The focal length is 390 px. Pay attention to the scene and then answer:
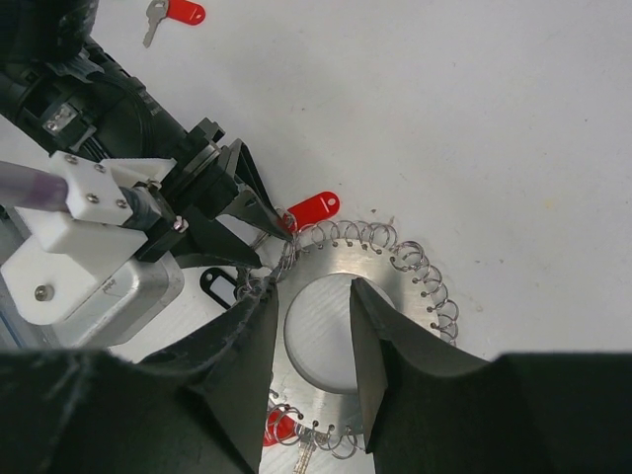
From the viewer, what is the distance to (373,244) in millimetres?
296

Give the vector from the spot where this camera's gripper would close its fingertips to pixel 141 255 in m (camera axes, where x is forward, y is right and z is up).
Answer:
(-0.028, -0.055, 0.013)

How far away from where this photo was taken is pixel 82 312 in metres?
0.121

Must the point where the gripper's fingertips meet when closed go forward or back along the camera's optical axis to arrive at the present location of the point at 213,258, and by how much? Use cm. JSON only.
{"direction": "forward", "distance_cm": 8.8}

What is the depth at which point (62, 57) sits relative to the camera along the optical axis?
16.3 centimetres

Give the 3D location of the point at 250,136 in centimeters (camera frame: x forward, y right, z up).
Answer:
(33.3, -5.8, 8.9)

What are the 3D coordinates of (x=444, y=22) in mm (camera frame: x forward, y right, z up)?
(331, 111, 189)

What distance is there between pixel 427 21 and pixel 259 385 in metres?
0.347

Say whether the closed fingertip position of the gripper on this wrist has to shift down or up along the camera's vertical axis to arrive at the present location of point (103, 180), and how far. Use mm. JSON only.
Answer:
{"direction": "up", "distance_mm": 35}

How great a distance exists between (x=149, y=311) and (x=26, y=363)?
0.113 metres

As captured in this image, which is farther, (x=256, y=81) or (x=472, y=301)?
(x=256, y=81)

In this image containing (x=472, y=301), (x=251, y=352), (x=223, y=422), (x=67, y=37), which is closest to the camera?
(x=223, y=422)

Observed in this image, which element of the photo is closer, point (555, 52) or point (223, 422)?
point (223, 422)

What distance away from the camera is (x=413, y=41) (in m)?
0.332

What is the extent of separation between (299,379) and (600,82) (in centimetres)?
32.8

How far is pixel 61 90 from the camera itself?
169mm

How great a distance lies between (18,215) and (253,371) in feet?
1.225

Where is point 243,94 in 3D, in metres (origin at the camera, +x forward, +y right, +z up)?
(0.344, -0.066, 0.131)

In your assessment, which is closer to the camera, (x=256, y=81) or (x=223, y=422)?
(x=223, y=422)

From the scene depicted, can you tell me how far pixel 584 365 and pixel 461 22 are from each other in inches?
14.59

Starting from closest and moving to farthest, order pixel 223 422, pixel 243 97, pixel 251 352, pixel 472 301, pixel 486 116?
pixel 223 422 → pixel 251 352 → pixel 472 301 → pixel 486 116 → pixel 243 97

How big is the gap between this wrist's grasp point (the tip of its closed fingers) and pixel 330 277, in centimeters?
14.7

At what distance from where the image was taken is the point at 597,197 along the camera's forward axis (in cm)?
28.1

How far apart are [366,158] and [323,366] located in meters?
0.166

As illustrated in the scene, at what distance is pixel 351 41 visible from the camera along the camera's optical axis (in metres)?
0.340

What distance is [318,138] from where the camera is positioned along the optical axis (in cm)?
32.4

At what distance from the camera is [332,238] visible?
30.3 centimetres
